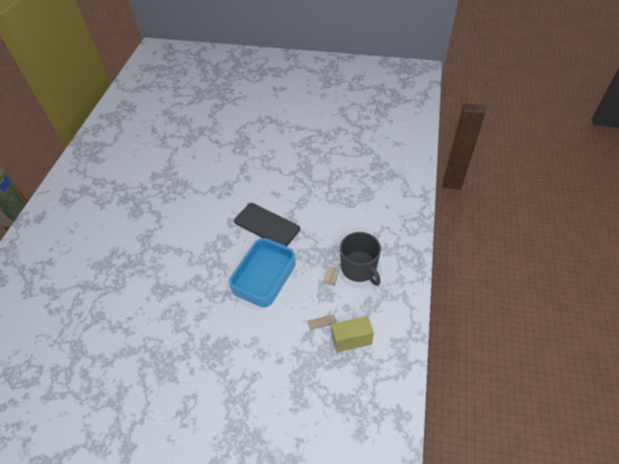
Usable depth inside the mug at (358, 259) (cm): 6.5
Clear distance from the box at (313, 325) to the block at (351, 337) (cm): 2.3
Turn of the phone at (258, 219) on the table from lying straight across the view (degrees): 33
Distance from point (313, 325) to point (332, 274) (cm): 12.3
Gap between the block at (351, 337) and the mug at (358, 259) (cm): 8.3
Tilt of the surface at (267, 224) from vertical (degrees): 90
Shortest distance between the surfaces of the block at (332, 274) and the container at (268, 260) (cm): 7.1
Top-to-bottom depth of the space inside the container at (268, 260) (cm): 2.8
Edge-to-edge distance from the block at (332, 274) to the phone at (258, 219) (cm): 11.0
